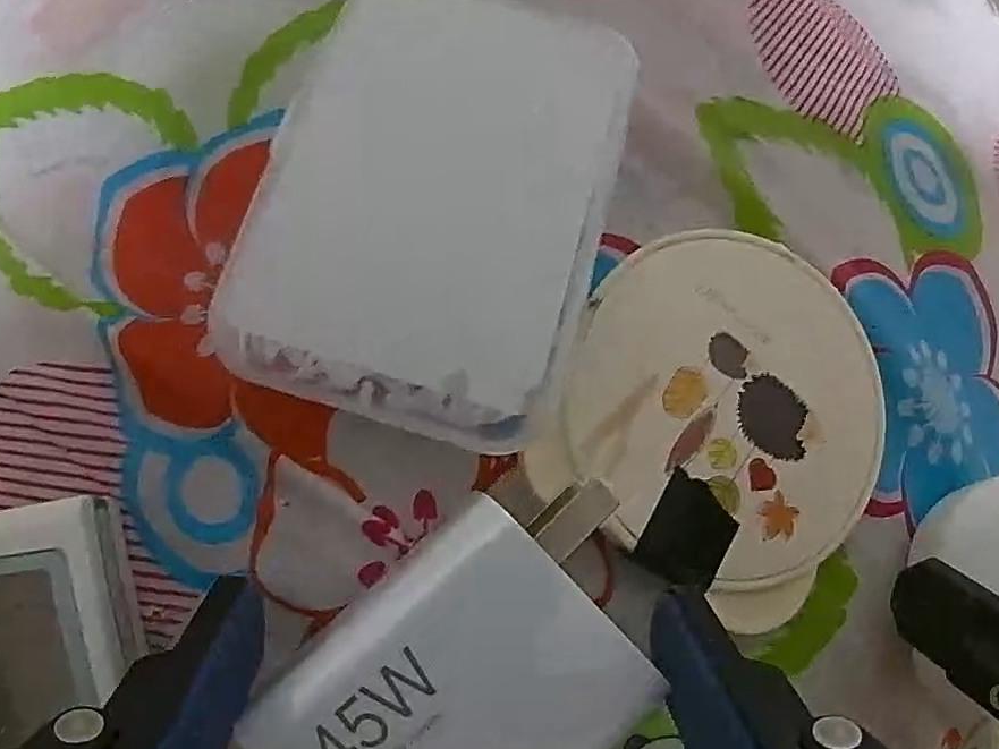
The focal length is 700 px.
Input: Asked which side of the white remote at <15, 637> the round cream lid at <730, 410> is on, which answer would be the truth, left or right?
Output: right
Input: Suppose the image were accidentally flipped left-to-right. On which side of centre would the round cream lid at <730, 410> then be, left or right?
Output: left
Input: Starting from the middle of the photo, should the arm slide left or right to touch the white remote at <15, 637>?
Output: left
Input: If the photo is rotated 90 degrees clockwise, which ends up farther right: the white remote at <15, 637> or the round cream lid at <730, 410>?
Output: the round cream lid
